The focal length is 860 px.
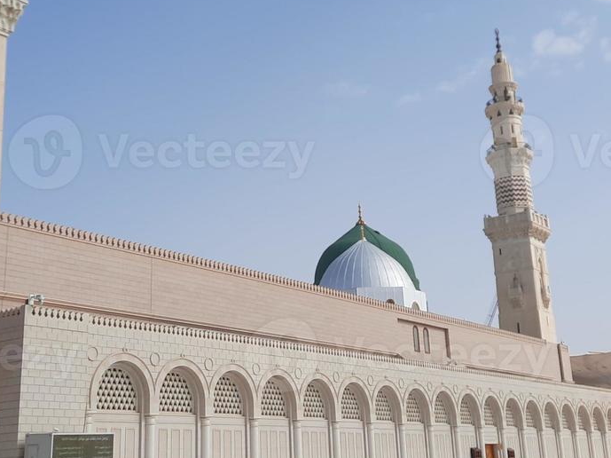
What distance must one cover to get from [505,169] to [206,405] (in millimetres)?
35546

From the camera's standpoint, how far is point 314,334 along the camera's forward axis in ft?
117

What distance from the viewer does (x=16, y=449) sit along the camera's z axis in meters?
19.3

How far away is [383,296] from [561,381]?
486 inches

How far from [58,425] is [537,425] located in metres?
28.8

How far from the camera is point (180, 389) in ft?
78.8

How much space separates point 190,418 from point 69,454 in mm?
5217

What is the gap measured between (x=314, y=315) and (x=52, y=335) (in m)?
16.9

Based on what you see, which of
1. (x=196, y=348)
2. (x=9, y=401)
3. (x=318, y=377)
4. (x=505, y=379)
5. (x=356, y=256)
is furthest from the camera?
(x=356, y=256)

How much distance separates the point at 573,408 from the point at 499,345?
16.4 feet

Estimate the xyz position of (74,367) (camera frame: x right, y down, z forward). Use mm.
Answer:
(-5615, 3338, 20837)

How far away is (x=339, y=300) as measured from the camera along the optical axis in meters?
37.6

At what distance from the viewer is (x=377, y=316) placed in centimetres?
3987

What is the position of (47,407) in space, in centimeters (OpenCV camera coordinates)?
(-602, 416, 2005)

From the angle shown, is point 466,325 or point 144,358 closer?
point 144,358

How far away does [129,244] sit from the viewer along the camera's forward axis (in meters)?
28.5

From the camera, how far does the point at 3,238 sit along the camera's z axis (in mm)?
24928

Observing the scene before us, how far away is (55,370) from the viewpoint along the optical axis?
20.4 meters

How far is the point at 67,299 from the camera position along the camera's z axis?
85.3ft

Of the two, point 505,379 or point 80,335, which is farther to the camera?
point 505,379

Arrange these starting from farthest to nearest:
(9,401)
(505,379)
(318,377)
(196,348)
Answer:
(505,379) > (318,377) > (196,348) > (9,401)

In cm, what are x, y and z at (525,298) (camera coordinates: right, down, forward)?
(1355, 426, 5403)

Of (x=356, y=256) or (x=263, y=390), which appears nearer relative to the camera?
(x=263, y=390)
